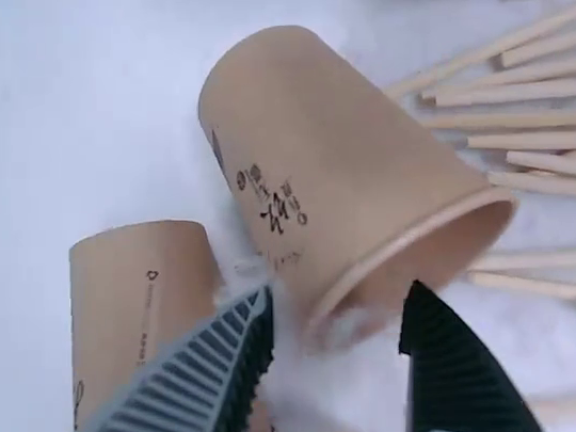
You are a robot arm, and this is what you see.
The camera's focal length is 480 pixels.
What's the straight distance from the fallen paper cup seen at 333,193 over to the surface at 539,72 in mm? Digits only.
86
I'd like the distance from the camera to the fallen paper cup seen at 333,193. Give it in mm. Digits only.
116
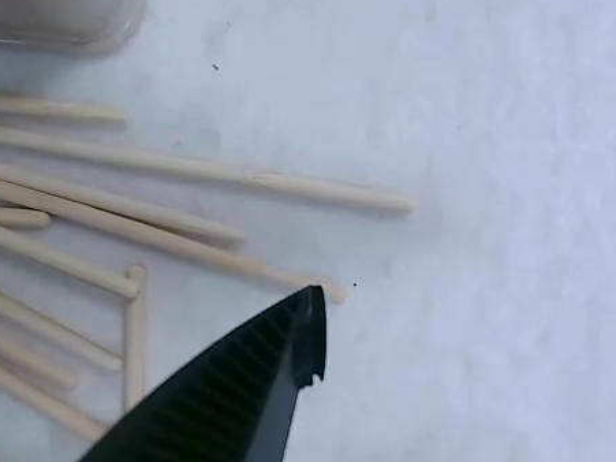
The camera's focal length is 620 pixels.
What's the straight distance from the surface at 417,136 over to the surface at 410,40 in mm? Digits only.
30
I'd like the distance from the camera to the chopsticks seen at 164,166. Give it in mm. Digits only.
194
